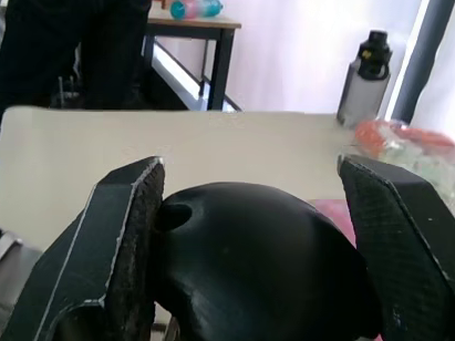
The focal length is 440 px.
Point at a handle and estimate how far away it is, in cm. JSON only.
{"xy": [259, 272], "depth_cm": 7.1}
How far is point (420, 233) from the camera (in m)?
0.065
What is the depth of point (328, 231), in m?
0.084
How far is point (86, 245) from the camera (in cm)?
6.5
